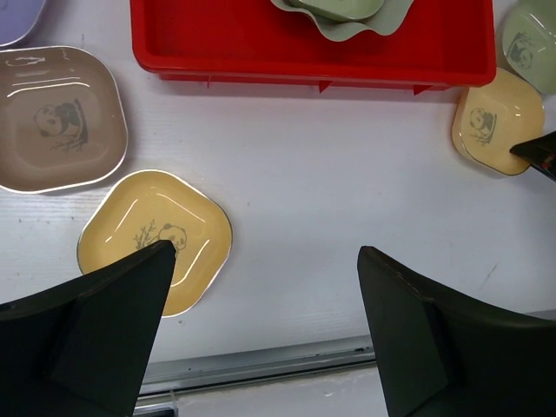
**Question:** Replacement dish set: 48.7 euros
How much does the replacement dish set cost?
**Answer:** The replacement dish set costs 48.7 euros.

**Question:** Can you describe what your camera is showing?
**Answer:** Several small dishes in different colours, some with panda drawings, sit on a white surface around a red plastic bin, with dark gripper jaws at the bottom.

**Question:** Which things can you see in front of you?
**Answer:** Small panda dishes, a red bin, a white tabletop

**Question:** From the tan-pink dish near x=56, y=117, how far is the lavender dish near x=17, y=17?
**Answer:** 0.108 meters

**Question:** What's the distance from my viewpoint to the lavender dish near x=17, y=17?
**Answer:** 0.359 meters

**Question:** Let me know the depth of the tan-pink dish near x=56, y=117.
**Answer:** 0.372 meters

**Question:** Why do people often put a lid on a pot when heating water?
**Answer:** A lid keeps the heat in, so the water boils faster.

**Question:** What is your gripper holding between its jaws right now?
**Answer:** Nothing

